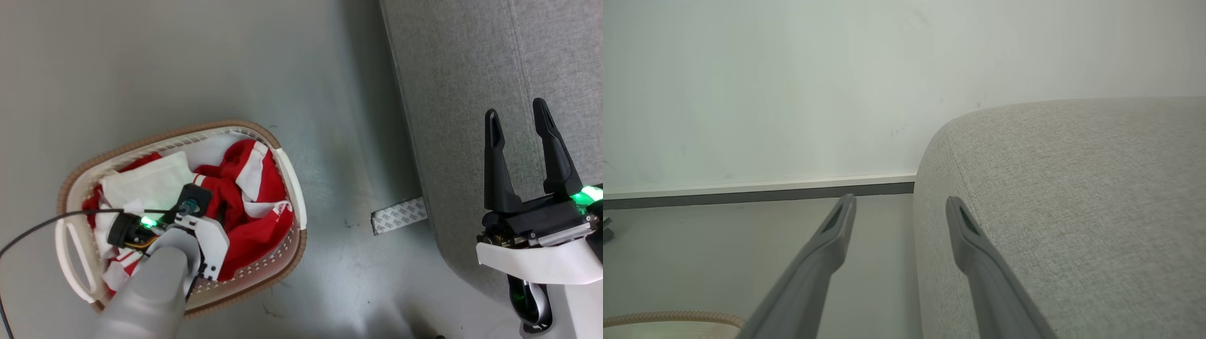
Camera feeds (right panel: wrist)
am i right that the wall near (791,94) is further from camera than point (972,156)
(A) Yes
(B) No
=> A
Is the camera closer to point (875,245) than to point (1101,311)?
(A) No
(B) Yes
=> A
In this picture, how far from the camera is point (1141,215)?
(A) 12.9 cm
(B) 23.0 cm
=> A
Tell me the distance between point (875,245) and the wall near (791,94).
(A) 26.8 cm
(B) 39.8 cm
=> B
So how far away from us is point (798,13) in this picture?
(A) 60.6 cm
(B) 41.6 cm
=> B
